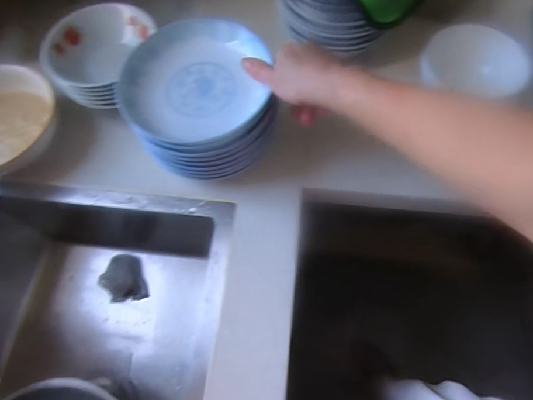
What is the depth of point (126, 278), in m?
0.582
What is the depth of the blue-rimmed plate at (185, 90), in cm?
40.8
